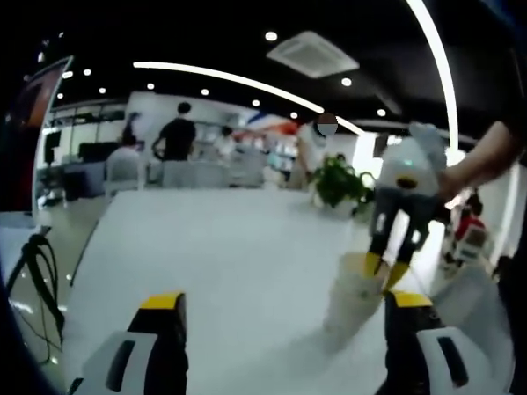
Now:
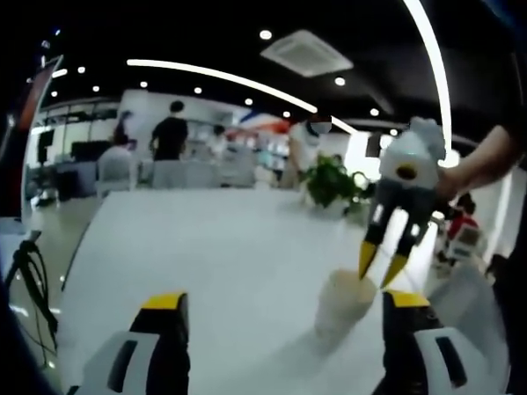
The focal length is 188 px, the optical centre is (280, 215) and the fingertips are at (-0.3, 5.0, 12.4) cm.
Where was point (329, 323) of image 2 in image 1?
[339, 319]
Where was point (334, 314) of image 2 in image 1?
[345, 310]
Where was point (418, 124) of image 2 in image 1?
[417, 129]
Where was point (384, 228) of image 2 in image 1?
[387, 235]
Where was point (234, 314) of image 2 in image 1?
[240, 311]
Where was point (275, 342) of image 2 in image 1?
[283, 339]
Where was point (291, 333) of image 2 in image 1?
[297, 331]
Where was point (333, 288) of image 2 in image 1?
[343, 284]
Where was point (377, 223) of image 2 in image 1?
[380, 231]
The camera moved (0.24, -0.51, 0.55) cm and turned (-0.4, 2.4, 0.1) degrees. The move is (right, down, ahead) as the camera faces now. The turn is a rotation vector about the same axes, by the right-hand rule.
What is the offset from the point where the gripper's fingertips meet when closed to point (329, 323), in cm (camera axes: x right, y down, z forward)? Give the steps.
Same point in image 1: (339, 319)
Lens distortion: too large to triangulate
Depth by eye ≈ 21.8 cm
Right of the camera ≈ 6.6 cm
Down from the camera ≈ 14.6 cm
From the fingertips = (right, down, depth) - fingertips = (6.6, 14.6, 21.8) - (-0.3, 5.0, 12.4) = (6.9, 9.6, 9.4) cm
Would closing now pinch that exact spot? no
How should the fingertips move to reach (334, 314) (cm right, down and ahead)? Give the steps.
Same point in image 1: (345, 310)
Lens distortion: too large to triangulate
Depth by eye ≈ 20.7 cm
Right of the camera ≈ 6.8 cm
Down from the camera ≈ 12.5 cm
From the fingertips = (right, down, depth) - fingertips = (6.8, 12.5, 20.7) - (-0.3, 5.0, 12.4) = (7.1, 7.5, 8.3) cm
Would closing now pinch that exact spot? no
